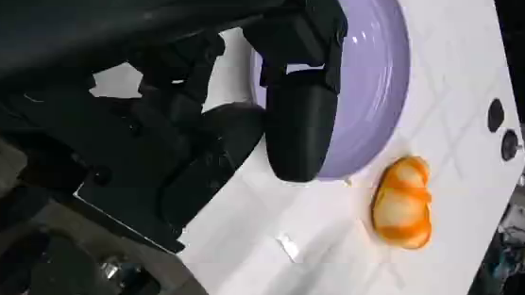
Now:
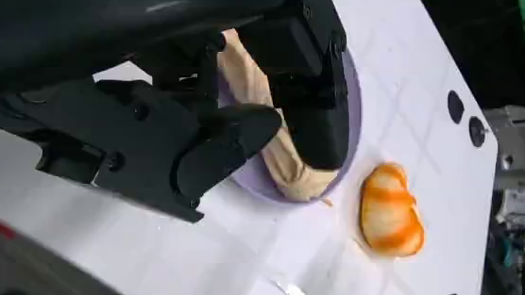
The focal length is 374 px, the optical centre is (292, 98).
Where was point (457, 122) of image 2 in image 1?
[493, 131]
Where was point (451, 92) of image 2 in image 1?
[496, 100]
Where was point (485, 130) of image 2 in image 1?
[518, 146]
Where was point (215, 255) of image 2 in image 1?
[233, 207]
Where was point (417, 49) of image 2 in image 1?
[475, 49]
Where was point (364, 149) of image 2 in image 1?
[397, 137]
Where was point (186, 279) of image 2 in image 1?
[203, 223]
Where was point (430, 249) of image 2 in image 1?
[433, 248]
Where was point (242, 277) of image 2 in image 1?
[252, 232]
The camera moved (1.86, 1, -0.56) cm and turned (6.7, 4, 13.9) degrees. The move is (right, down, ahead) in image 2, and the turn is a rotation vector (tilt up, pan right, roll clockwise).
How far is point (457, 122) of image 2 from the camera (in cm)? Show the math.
Match in image 1: (493, 131)
Lens distortion: small
Corrected for the turn = (493, 131) rotated by (-6.7, -4, -13.9) degrees = (470, 128)
Parallax in x = 470 - 457 = 13 px
Pixels from centre = 470 - 292 = 178 px
Depth = (focal length * move right - pixels from centre * move ahead) / parallax = (374 * 1.86 - 178 * (-0.56)) / 13 = (695.64 - (-99.68)) / 13 = 795.32 / 13 = 61.2 cm
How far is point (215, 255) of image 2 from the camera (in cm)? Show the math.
Match in image 1: (233, 207)
Lens distortion: small
Corrected for the turn = (233, 207) rotated by (-6.7, -4, -13.9) degrees = (238, 273)
Parallax in x = 238 - 215 = 23 px
Pixels from centre = 238 - 292 = -54 px
Depth = (focal length * move right - pixels from centre * move ahead) / parallax = (374 * 1.86 - (-54) * (-0.56)) / 23 = (695.64 - 30.24) / 23 = 665.4 / 23 = 28.9 cm
